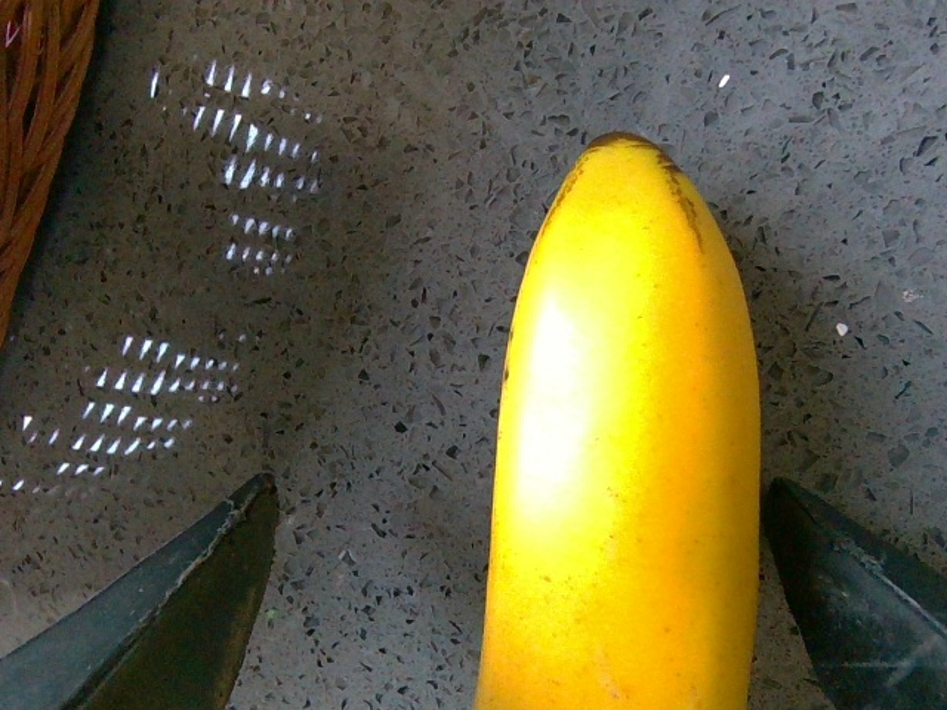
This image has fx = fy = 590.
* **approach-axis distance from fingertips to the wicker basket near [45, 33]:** 58 millimetres
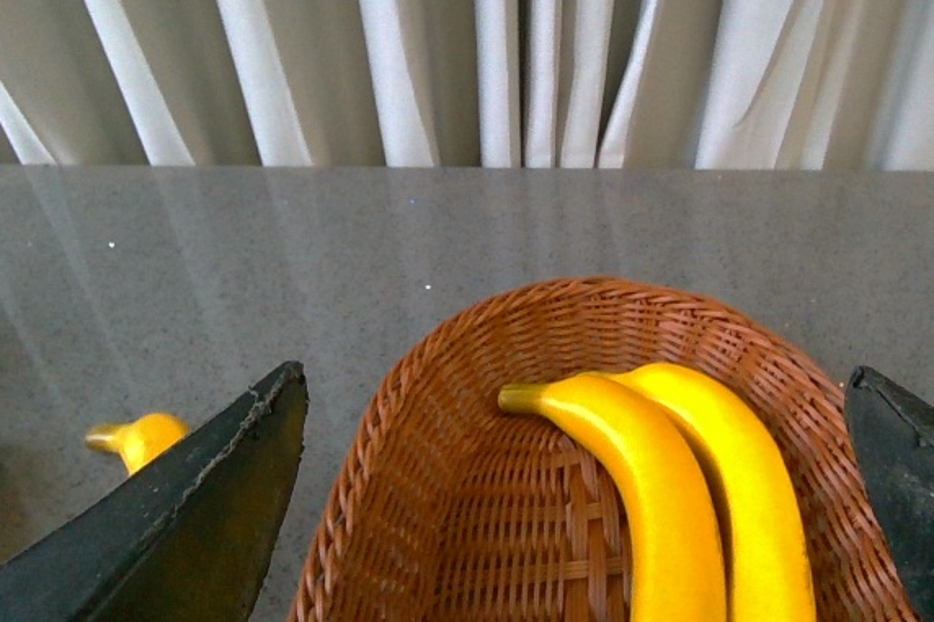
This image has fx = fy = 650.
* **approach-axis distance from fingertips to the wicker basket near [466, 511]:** 136 millimetres
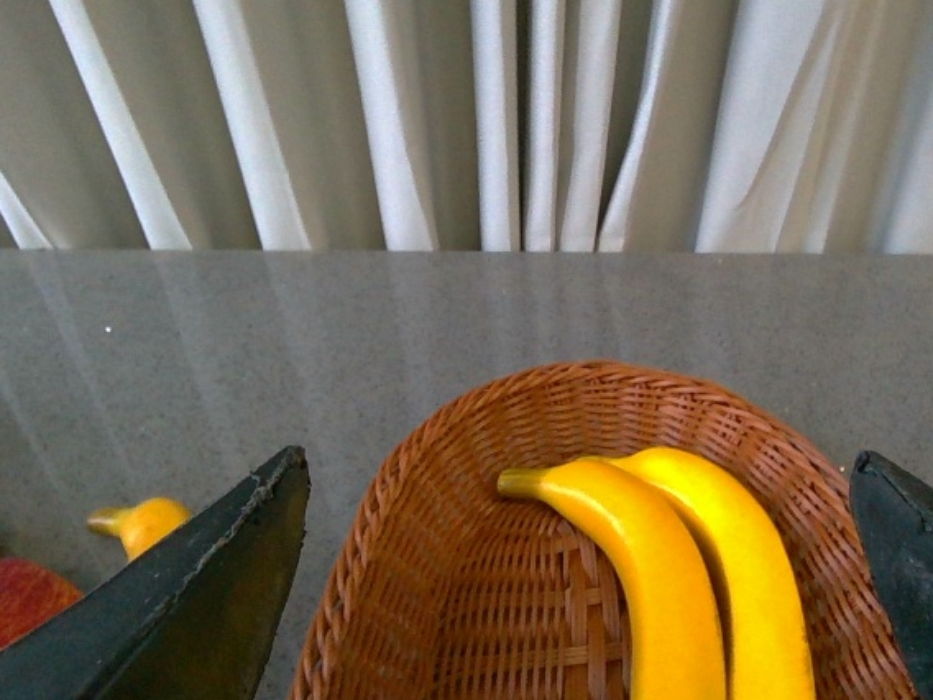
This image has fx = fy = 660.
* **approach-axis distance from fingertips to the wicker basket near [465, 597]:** 136 millimetres
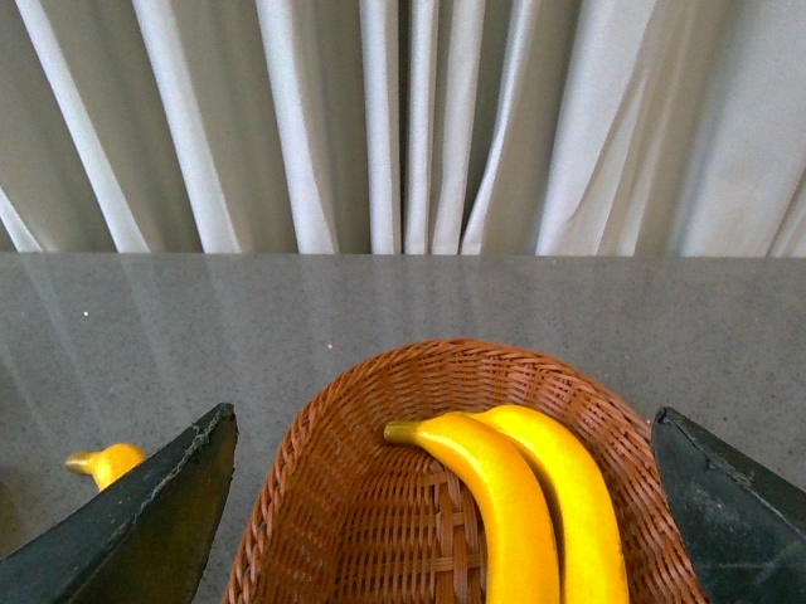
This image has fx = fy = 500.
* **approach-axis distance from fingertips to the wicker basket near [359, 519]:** 136 millimetres
